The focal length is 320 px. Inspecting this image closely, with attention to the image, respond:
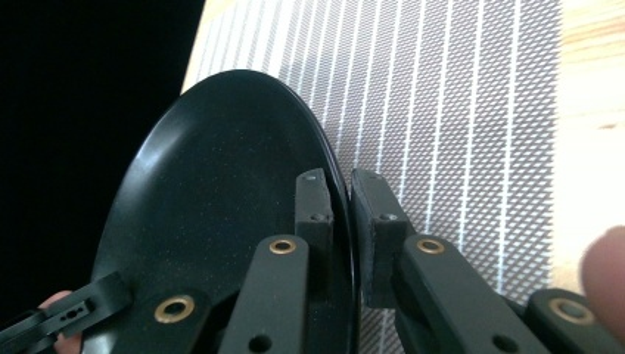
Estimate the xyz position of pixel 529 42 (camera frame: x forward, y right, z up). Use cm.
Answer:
(11.2, 7.7, 4.8)

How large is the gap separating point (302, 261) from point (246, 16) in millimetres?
262

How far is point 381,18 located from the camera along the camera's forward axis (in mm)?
164

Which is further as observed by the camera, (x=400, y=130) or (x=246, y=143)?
(x=246, y=143)

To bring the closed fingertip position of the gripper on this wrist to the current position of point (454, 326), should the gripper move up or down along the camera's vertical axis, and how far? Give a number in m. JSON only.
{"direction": "down", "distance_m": 0.016}

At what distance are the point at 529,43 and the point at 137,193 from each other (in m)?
0.234

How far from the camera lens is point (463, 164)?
0.118 metres

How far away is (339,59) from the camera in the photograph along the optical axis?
17.8 cm

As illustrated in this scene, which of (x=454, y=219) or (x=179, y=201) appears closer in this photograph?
(x=454, y=219)

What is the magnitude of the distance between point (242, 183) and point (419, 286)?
0.421 ft

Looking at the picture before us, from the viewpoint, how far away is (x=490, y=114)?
0.380 ft

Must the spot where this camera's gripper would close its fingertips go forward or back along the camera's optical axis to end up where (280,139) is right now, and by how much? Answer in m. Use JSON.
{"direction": "forward", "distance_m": 0.038}

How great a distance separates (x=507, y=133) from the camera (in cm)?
11.0

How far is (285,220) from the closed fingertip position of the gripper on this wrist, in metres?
0.033

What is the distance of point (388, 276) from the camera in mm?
78

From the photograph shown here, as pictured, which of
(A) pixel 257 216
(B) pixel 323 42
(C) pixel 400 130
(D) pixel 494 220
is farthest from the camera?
(B) pixel 323 42

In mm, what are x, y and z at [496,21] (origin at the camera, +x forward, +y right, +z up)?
(122, 71, 60)

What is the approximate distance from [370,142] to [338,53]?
0.062 metres

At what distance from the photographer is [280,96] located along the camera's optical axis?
14.1 cm

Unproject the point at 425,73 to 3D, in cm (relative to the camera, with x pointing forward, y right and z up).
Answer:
(13.9, 4.9, 4.5)

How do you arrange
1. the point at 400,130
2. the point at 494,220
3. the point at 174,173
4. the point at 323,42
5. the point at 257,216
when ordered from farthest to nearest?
the point at 174,173 → the point at 323,42 → the point at 257,216 → the point at 400,130 → the point at 494,220

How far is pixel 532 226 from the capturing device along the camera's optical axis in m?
0.099

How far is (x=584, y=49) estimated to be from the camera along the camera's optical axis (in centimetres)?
10.1

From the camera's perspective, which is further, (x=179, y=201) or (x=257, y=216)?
(x=179, y=201)

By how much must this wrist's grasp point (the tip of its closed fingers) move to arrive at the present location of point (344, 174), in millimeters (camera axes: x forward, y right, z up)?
(45, 7, 7)

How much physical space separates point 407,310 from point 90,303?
20.1cm

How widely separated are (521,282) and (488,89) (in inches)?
2.68
